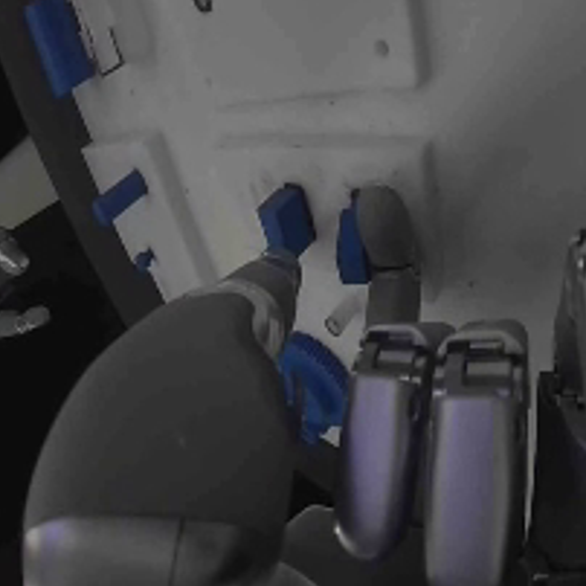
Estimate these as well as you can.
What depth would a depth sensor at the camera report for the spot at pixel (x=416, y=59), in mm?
96
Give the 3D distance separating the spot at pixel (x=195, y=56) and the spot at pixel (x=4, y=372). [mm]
1228
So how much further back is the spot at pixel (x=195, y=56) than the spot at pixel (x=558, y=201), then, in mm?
67
